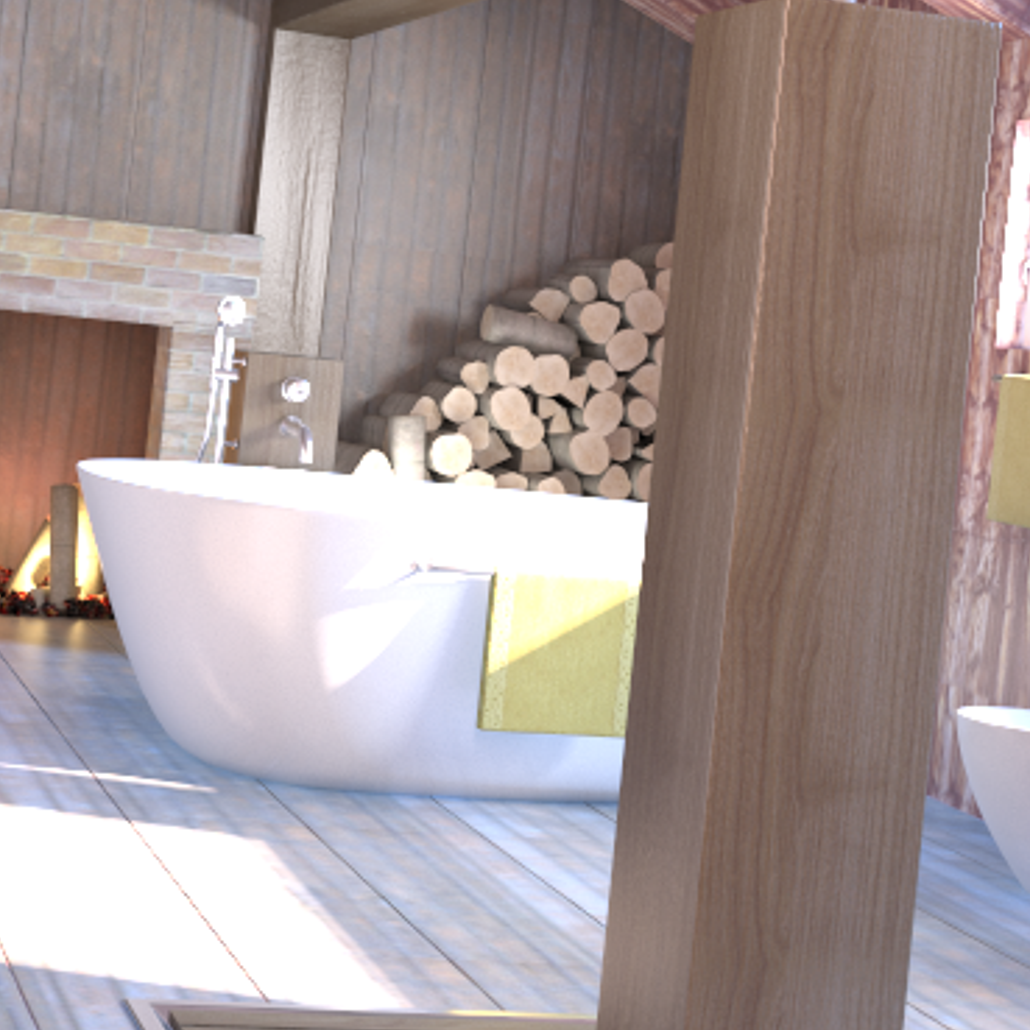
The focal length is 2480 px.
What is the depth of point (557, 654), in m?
5.488
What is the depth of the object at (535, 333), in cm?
796.9
